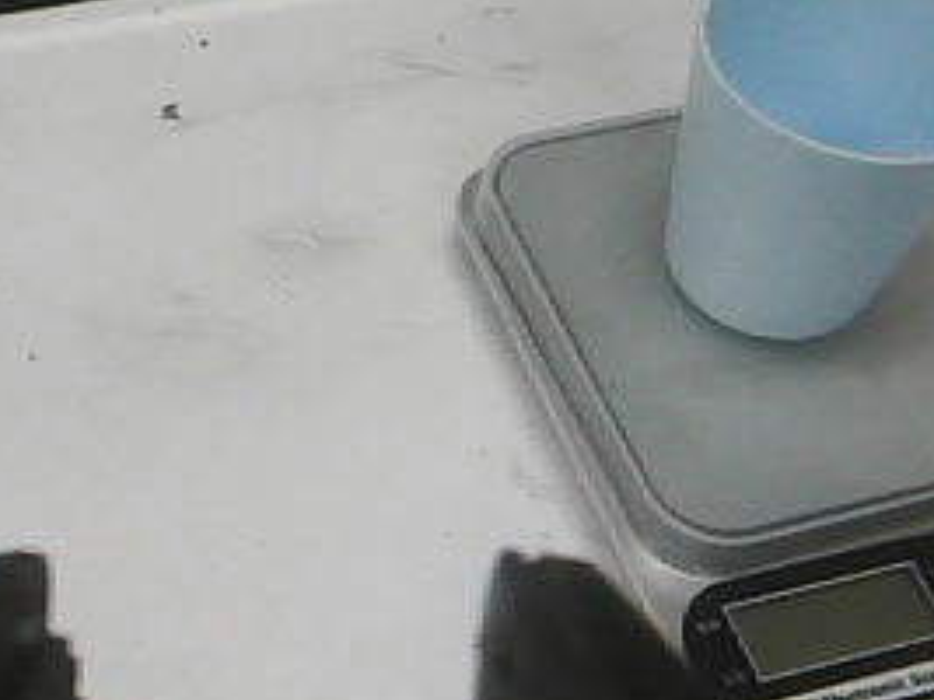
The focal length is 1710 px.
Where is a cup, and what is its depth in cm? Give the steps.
Position in the image: (848, 82)
Opposite edges: (694, 64), (930, 221)
Span in pixels = √((930 - 694)² + (221 - 64)²) = 283 px
Actual span ≈ 6.9 cm
Depth = focal length · actual span / span in pixels = 1710 · 6.9 / 283 = 41.7 cm
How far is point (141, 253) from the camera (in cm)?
51.8
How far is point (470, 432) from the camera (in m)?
0.48
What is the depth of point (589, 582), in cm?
12.0
